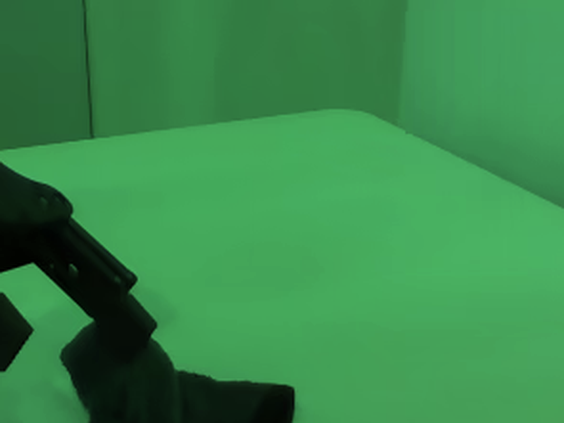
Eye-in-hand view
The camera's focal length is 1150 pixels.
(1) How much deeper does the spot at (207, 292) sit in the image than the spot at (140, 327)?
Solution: 13.7 centimeters
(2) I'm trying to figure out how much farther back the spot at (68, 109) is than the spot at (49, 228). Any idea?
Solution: 161.9 centimeters
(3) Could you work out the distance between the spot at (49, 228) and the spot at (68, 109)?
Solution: 165.7 centimeters
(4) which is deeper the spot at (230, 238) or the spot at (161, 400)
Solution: The spot at (230, 238)
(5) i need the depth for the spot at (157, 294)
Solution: 59.0 centimeters
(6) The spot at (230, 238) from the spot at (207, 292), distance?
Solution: 7.0 centimeters
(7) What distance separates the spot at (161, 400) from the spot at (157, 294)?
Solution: 15.5 centimeters
